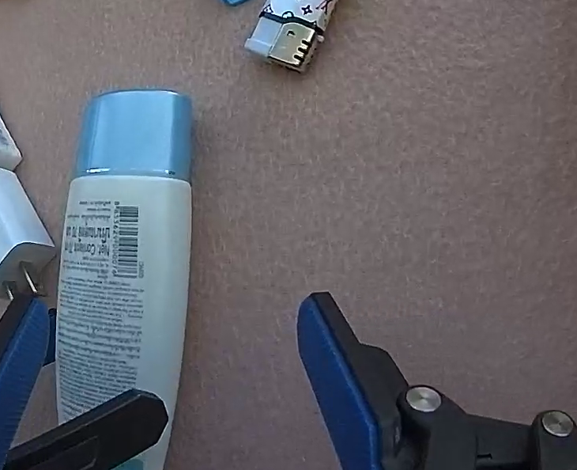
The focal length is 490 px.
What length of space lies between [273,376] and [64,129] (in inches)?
5.28

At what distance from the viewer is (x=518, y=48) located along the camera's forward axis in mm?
136

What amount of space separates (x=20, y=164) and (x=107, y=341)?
0.109 metres

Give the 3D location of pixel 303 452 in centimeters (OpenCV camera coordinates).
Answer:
(0.8, 6.7, 14.2)

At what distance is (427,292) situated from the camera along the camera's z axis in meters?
0.138

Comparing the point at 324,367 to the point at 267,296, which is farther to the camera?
the point at 267,296

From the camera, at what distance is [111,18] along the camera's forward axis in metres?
0.189

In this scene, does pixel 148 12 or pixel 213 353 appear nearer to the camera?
pixel 213 353

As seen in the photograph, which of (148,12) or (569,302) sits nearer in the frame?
(569,302)

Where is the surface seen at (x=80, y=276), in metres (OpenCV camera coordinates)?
(-0.064, 0.014, 0.143)

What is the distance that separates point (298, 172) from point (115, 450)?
99mm

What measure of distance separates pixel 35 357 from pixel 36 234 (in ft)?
0.294

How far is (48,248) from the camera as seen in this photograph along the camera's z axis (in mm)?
176

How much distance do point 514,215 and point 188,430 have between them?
0.122 meters

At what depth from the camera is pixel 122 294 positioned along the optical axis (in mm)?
139

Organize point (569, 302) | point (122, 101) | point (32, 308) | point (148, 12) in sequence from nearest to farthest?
point (32, 308) → point (569, 302) → point (122, 101) → point (148, 12)

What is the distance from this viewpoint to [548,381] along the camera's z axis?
123mm

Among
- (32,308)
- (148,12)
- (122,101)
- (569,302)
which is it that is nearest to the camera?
(32,308)

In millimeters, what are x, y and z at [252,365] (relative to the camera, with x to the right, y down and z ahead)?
(-10, 41, 151)

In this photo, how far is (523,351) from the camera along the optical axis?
12.7 cm

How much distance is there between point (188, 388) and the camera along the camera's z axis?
157mm

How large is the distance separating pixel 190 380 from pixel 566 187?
0.133 meters

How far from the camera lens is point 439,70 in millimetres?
143
